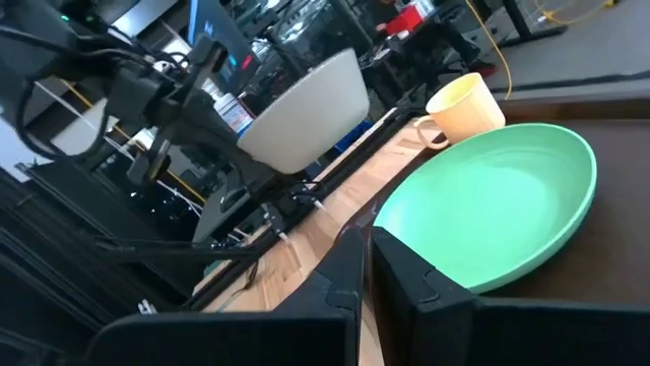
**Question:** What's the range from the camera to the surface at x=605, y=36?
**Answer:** About 86.1 in

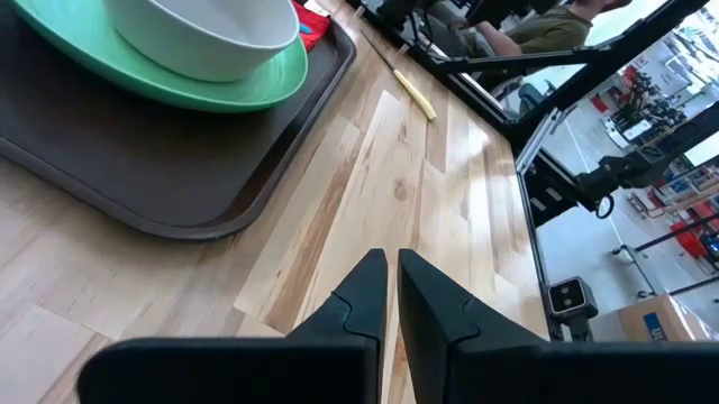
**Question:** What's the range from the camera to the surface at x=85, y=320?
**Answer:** About 7.4 in

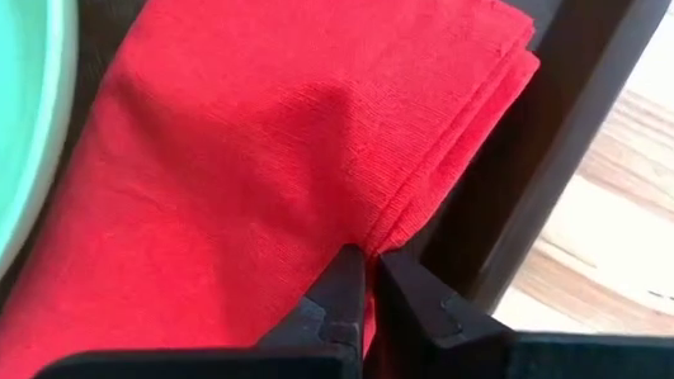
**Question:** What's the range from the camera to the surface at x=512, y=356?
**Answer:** About 1.5 in

